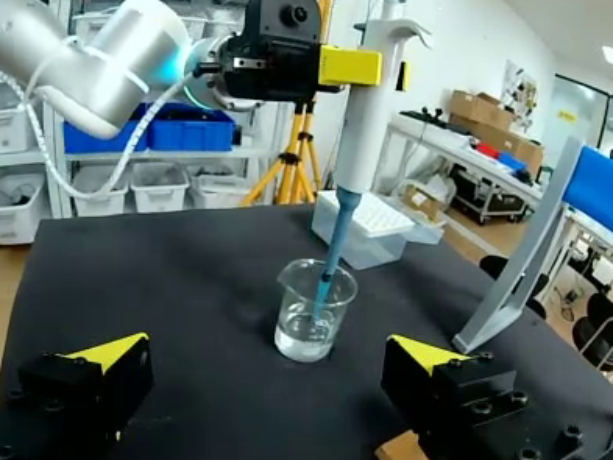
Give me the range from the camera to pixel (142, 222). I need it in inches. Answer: 18.0 inches
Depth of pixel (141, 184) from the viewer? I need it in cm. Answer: 171.5 centimetres
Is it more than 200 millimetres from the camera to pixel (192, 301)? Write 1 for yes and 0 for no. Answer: 1
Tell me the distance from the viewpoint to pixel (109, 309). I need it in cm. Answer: 29.6 centimetres
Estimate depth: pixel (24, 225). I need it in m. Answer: 1.141 metres
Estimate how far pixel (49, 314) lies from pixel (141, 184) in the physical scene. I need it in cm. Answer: 164.6 centimetres
